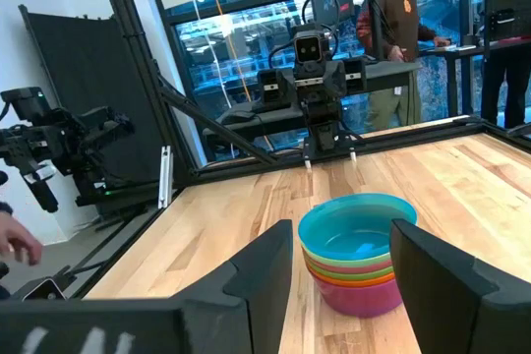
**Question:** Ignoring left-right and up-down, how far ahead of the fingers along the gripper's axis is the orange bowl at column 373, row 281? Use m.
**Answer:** 0.128 meters

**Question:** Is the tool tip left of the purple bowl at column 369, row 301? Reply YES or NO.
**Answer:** YES

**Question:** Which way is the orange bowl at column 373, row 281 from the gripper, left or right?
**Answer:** Right

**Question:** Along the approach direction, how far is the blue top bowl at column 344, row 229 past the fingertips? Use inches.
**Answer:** 8.7 inches

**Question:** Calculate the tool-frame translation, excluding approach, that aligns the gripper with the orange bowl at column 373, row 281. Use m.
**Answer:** 0.039 meters right / 0.123 meters down

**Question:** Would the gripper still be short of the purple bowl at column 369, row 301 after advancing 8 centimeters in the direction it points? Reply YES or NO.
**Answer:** YES

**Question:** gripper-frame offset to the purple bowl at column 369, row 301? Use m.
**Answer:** 0.039 meters right / 0.151 meters down / 0.135 meters forward

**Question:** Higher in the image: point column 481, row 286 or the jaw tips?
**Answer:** The jaw tips

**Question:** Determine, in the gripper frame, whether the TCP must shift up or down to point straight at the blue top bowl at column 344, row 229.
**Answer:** Down

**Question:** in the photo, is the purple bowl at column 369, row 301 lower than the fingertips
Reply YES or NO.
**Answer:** YES

